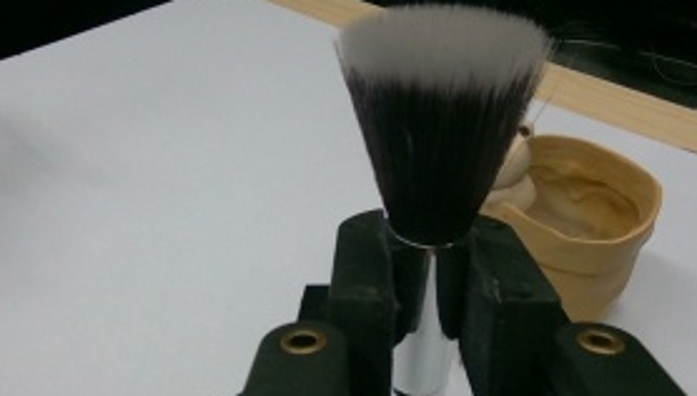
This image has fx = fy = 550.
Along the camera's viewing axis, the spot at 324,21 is 62.4 centimetres out.
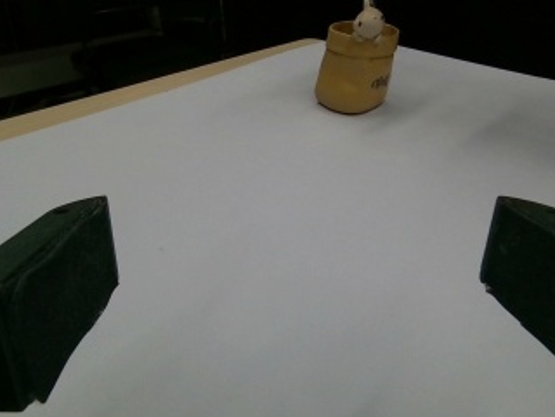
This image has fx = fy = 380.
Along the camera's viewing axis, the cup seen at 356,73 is 38.0 centimetres out.
